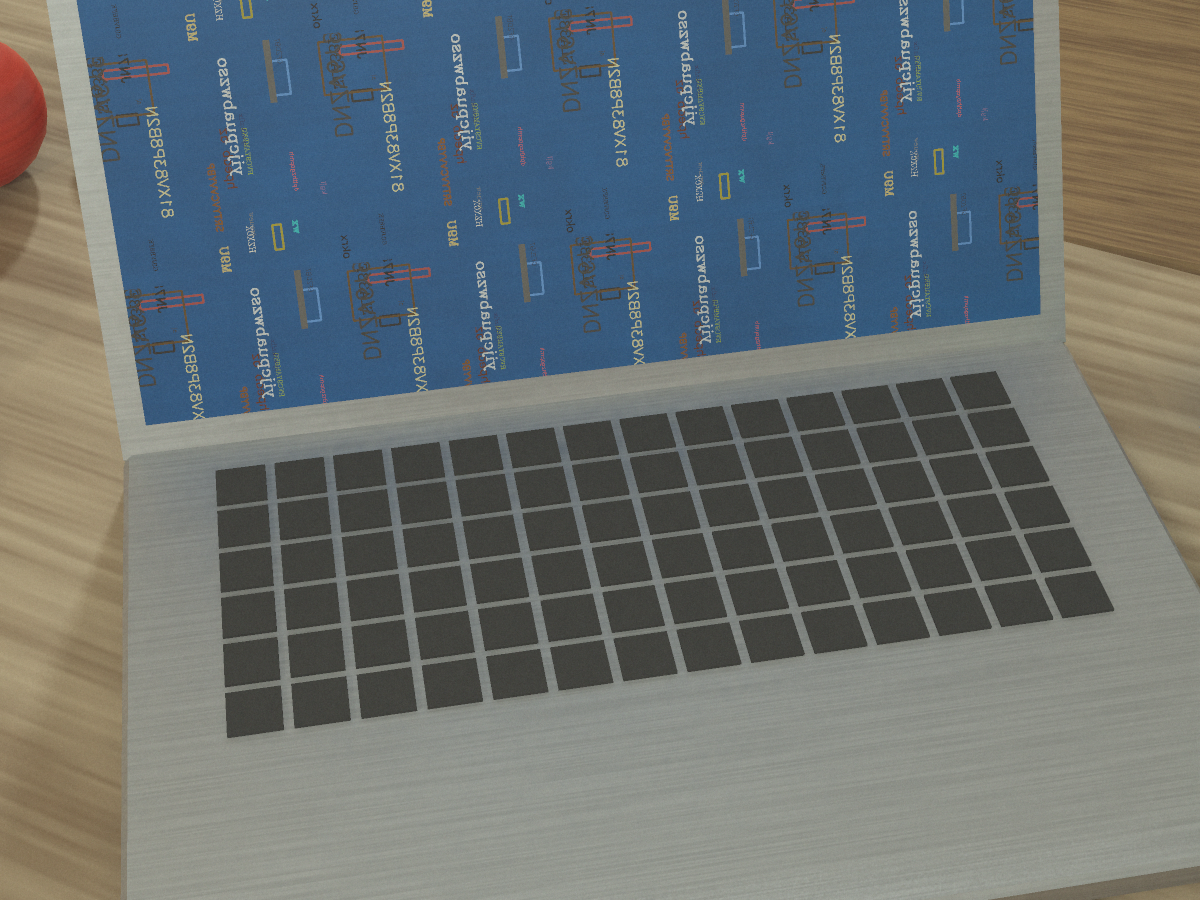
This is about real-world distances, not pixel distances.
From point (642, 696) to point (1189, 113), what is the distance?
1021mm

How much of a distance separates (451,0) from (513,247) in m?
0.081

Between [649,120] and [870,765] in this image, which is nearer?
[870,765]

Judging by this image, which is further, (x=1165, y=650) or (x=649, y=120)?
(x=649, y=120)

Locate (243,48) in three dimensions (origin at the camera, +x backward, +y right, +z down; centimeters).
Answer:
(-60.8, -11.1, -12.5)

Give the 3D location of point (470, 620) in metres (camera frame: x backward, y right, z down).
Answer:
(-0.583, -0.039, 0.051)

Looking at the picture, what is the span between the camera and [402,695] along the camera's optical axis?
0.561 metres

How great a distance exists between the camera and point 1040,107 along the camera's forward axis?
652 millimetres

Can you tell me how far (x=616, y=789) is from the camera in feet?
1.760

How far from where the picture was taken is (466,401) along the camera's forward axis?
650mm

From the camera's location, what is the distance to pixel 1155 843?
521 mm

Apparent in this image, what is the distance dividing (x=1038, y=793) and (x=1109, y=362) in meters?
0.204

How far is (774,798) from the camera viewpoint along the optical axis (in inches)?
21.00

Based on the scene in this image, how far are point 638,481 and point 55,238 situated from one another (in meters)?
0.268

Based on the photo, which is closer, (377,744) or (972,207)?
(377,744)

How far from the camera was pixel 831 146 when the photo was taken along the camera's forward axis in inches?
25.36

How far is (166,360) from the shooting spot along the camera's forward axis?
2.070ft
